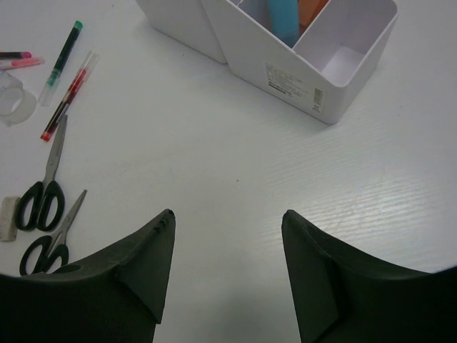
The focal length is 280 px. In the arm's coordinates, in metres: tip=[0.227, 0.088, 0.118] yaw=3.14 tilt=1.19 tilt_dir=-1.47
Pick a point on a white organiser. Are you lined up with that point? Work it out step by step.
White organiser: pixel (319, 75)
Going straight down, the gripper lands at: (264, 241)
Offset right in the image: about 0.062 m
Offset up in the image: about 0.117 m
Image right, in the arm's axes = (cos(yaw), sin(yaw)) = (cos(3.14), sin(3.14)) = (-1.000, 0.002)
Image up, in the arm's axes = (-sin(yaw), cos(yaw)) = (-0.002, -1.000)
Move = offset right * image right + offset up * image up = 0.062 * (-1.000, 0.002) + 0.117 * (-0.002, -1.000) = (-0.062, -0.117) m
Target = tip + move = (0.227, 0.088) + (-0.062, -0.117) = (0.165, -0.029) m
Length of the move = sqrt((-0.062)^2 + (-0.117)^2) = 0.132 m
Lined up (within 0.02 m)? 0.132 >= 0.02, so no
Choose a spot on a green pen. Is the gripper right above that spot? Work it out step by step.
Green pen: pixel (51, 83)
Going straight down, the gripper lands at: (264, 241)
Offset right in the image: about -0.289 m
Offset up in the image: about 0.228 m
Image right, in the arm's axes = (cos(yaw), sin(yaw)) = (cos(3.14), sin(3.14)) = (-1.000, 0.002)
Image up, in the arm's axes = (-sin(yaw), cos(yaw)) = (-0.002, -1.000)
Move = offset right * image right + offset up * image up = -0.289 * (-1.000, 0.002) + 0.228 * (-0.002, -1.000) = (0.289, -0.229) m
Target = tip + move = (0.227, 0.088) + (0.289, -0.229) = (0.516, -0.141) m
Length of the move = sqrt(0.289^2 + (-0.229)^2) = 0.369 m
Lined up (within 0.02 m)? 0.369 >= 0.02, so no
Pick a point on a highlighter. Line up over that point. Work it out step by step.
Highlighter: pixel (283, 11)
Going straight down, the gripper lands at: (264, 241)
Offset right in the image: about 0.039 m
Offset up in the image: about 0.171 m
Image right, in the arm's axes = (cos(yaw), sin(yaw)) = (cos(3.14), sin(3.14)) = (-1.000, 0.002)
Image up, in the arm's axes = (-sin(yaw), cos(yaw)) = (-0.002, -1.000)
Move = offset right * image right + offset up * image up = 0.039 * (-1.000, 0.002) + 0.171 * (-0.002, -1.000) = (-0.039, -0.171) m
Target = tip + move = (0.227, 0.088) + (-0.039, -0.171) = (0.188, -0.083) m
Length of the move = sqrt((-0.039)^2 + (-0.171)^2) = 0.175 m
Lined up already (within 0.02 m)? 0.175 >= 0.02, so no
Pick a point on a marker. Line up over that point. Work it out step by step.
Marker: pixel (89, 63)
Going straight down, the gripper lands at: (264, 241)
Offset right in the image: about -0.235 m
Offset up in the image: about 0.255 m
Image right, in the arm's axes = (cos(yaw), sin(yaw)) = (cos(3.14), sin(3.14)) = (-1.000, 0.002)
Image up, in the arm's axes = (-sin(yaw), cos(yaw)) = (-0.002, -1.000)
Move = offset right * image right + offset up * image up = -0.235 * (-1.000, 0.002) + 0.255 * (-0.002, -1.000) = (0.234, -0.255) m
Target = tip + move = (0.227, 0.088) + (0.234, -0.255) = (0.461, -0.167) m
Length of the move = sqrt(0.234^2 + (-0.255)^2) = 0.346 m
Lined up already (within 0.02 m)? 0.346 >= 0.02, so no
